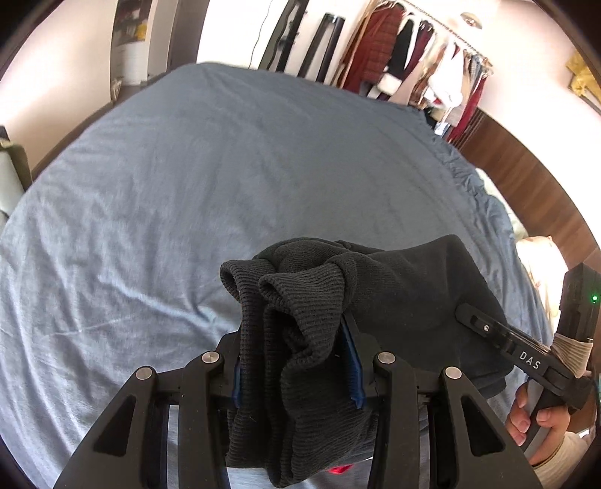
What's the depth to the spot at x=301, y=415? 7.3 centimeters.
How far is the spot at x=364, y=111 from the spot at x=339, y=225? 80.8 centimeters.
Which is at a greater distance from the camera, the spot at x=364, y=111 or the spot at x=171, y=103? The spot at x=364, y=111.
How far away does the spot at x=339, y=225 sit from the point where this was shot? 37.2 centimeters.
